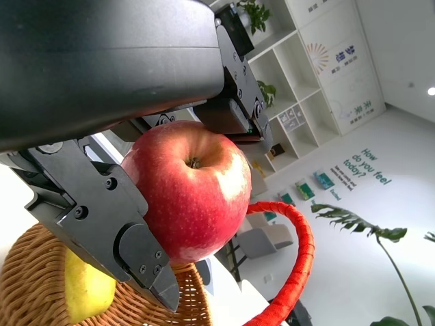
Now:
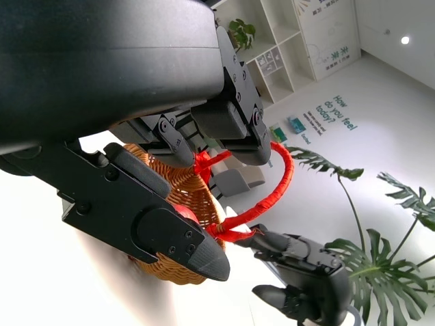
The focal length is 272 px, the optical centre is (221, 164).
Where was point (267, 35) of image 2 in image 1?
[287, 94]
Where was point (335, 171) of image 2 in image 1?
[373, 232]
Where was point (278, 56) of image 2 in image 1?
[300, 113]
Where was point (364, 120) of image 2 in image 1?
[398, 174]
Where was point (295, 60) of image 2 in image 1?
[318, 116]
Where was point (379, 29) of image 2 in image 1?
[402, 82]
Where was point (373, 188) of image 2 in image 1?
[421, 251]
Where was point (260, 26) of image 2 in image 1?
[280, 86]
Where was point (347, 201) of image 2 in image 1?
[390, 266]
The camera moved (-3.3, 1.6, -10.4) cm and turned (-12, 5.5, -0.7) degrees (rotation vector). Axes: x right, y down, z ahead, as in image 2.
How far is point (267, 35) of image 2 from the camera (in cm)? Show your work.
Match in image 1: (287, 94)
Lens distortion: small
Corrected for the turn = (287, 94) rotated by (12, -5.5, 0.7) degrees = (265, 32)
Shift in y = 32 - 35 = -3 px, too small to triangulate
Estimated depth ≈ 365.1 cm
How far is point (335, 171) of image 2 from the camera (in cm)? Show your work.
Match in image 1: (373, 232)
Lens distortion: small
Corrected for the turn = (373, 232) rotated by (12, -5.5, 0.7) degrees = (336, 173)
Shift in y = 173 - 171 = 2 px, too small to triangulate
Estimated depth ≈ 201.1 cm
